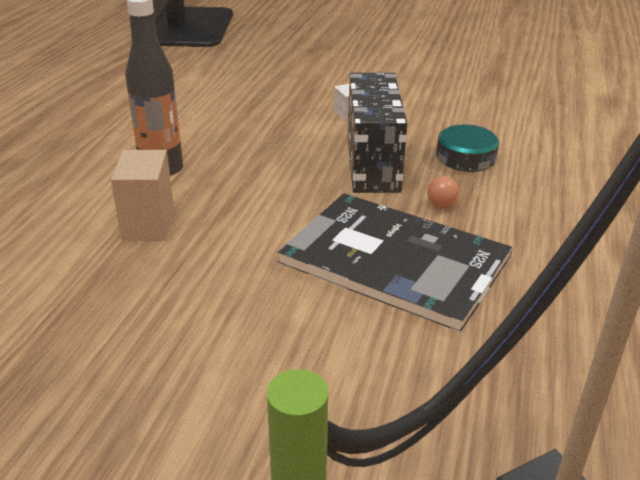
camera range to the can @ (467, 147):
98.5cm
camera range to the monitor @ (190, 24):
146.5cm
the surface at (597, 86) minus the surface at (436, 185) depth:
34.8cm
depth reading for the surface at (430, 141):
107.5cm
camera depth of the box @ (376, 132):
90.2cm
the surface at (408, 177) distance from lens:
98.7cm
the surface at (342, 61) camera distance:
133.4cm
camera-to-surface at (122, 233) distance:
85.0cm
